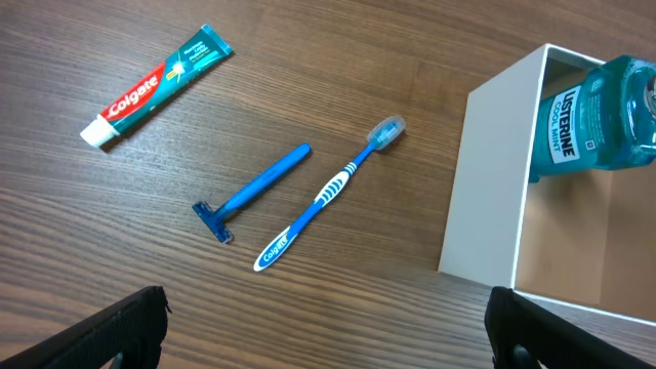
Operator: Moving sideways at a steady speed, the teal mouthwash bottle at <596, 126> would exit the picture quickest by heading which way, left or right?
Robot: right
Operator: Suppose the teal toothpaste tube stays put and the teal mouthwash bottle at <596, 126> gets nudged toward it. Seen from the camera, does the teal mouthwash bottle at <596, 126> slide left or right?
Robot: left
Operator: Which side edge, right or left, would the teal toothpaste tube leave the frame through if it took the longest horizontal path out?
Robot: right
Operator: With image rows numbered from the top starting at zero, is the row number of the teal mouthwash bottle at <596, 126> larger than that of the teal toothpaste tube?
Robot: yes
